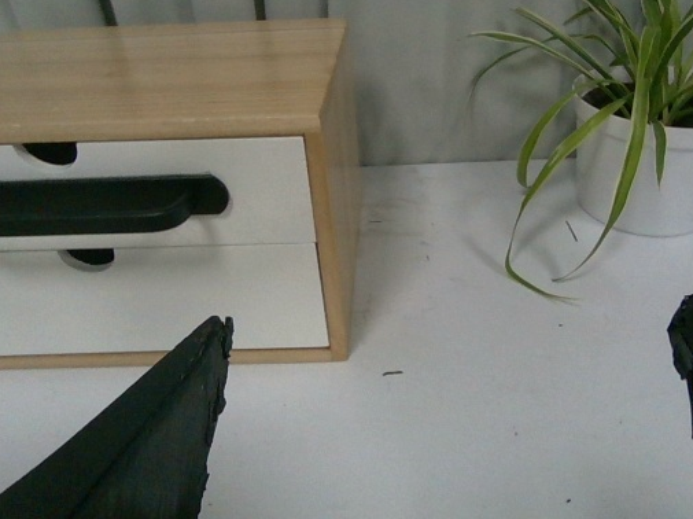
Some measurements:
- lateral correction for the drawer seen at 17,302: Left: 281 mm
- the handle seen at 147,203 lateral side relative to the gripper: Left
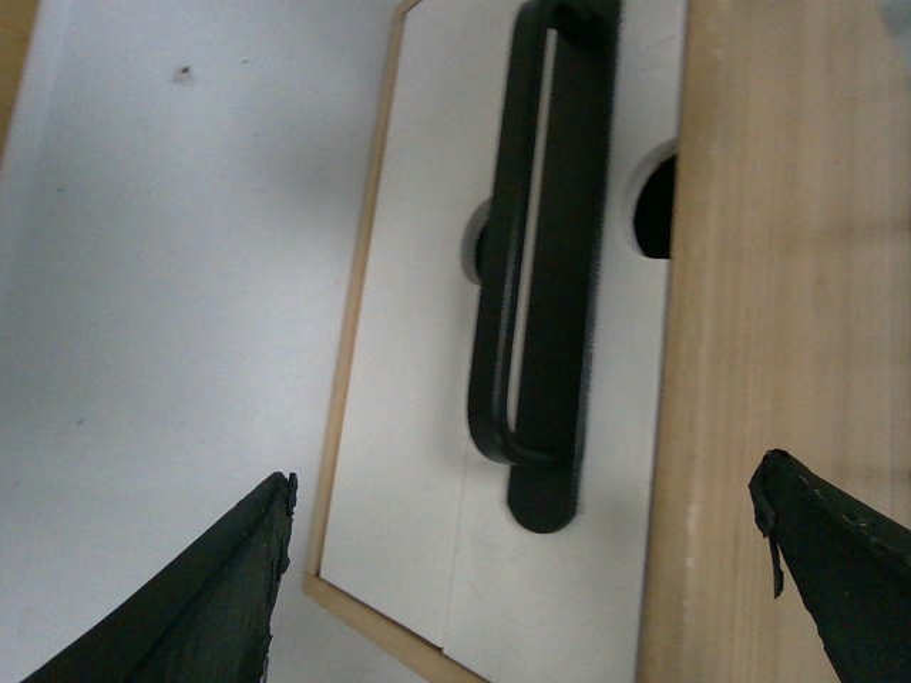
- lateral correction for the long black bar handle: Right: 17 mm
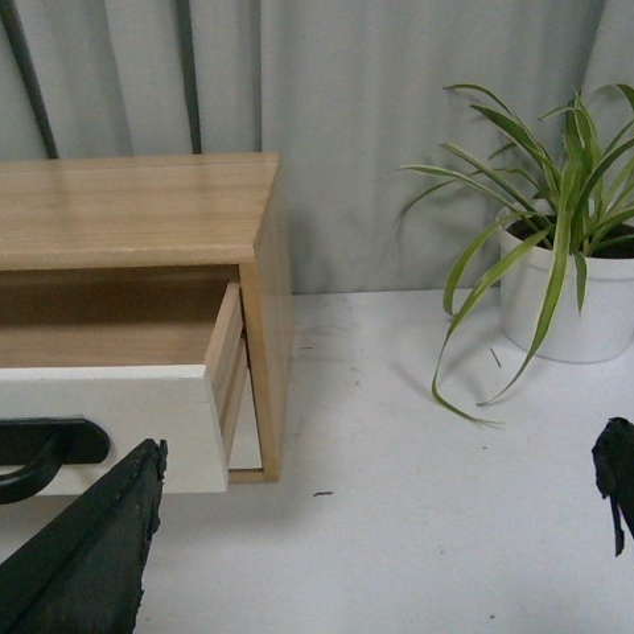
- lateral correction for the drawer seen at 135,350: Left: 138 mm
